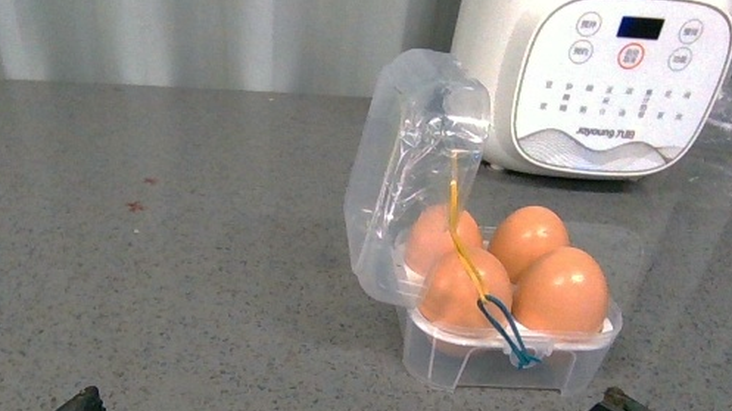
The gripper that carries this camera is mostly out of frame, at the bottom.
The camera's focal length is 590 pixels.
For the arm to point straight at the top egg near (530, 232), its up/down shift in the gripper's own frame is 2.1 in down.
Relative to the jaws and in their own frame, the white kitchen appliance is 8.3 in to the right, 0.7 in up and 14.9 in forward.
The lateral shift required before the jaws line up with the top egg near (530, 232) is 4.4 in to the right.
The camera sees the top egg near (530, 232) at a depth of 11.6 in.
